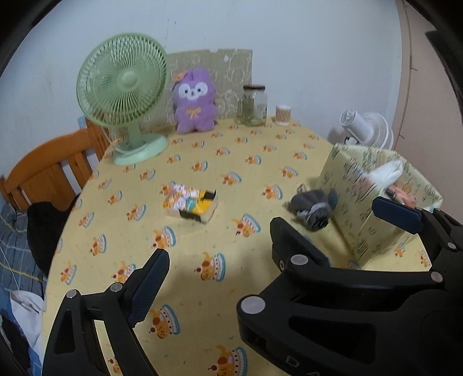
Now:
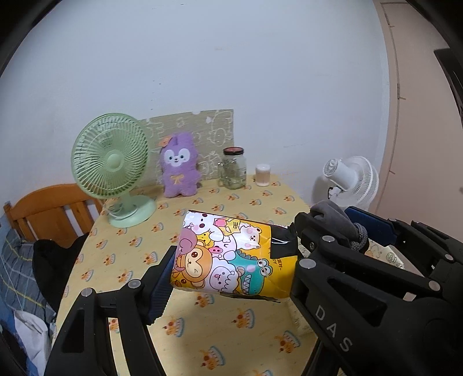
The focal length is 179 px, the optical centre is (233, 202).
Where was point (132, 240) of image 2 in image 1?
[143, 173]
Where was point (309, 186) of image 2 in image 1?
[323, 136]
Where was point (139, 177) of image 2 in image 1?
[154, 104]
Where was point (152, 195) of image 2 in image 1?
[162, 133]
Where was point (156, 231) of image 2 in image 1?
[172, 163]
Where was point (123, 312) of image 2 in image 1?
on the gripper
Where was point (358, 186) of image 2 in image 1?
[374, 140]
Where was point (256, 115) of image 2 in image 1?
[275, 58]
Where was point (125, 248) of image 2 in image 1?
[135, 183]
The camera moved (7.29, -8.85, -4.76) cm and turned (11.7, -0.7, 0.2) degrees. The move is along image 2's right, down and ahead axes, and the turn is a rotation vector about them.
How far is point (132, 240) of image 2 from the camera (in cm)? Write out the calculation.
In image 1: (143, 173)
Lens distortion: too large to triangulate
Depth ≈ 41.4 cm
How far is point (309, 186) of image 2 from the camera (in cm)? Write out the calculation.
In image 1: (323, 136)
Lens distortion: too large to triangulate
Depth ≈ 87.5 cm
